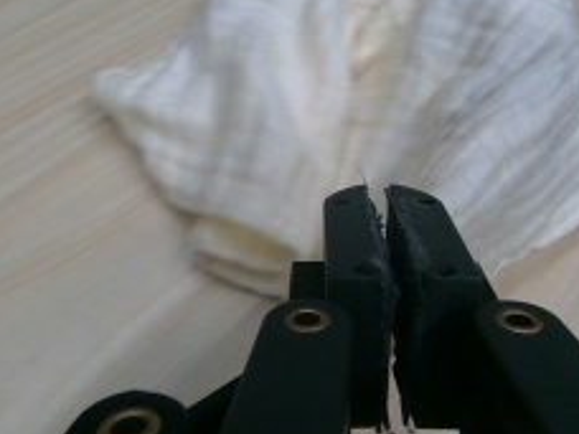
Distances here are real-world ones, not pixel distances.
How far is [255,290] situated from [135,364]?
39 mm

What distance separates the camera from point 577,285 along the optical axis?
0.580 ft

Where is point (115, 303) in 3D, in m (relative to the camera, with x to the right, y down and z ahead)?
(-0.050, 0.025, 0.167)

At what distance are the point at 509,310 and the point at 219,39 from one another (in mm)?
142

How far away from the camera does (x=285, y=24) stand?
0.183 metres

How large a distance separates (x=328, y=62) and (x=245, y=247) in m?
0.065

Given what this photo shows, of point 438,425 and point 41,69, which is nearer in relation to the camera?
point 438,425

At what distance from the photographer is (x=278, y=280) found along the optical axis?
16.8 cm

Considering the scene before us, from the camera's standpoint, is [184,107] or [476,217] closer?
[476,217]

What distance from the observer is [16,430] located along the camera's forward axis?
0.489 ft

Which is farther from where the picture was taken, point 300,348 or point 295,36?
point 295,36

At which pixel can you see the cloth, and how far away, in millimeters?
(389, 46), 182 millimeters

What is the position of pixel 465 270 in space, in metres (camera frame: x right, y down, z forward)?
(0.026, 0.008, 0.078)

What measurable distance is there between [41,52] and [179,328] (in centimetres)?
12.4

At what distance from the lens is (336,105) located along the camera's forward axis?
172mm

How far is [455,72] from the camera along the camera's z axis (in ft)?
0.558

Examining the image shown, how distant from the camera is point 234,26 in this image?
0.602 feet

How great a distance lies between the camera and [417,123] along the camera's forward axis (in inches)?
6.58
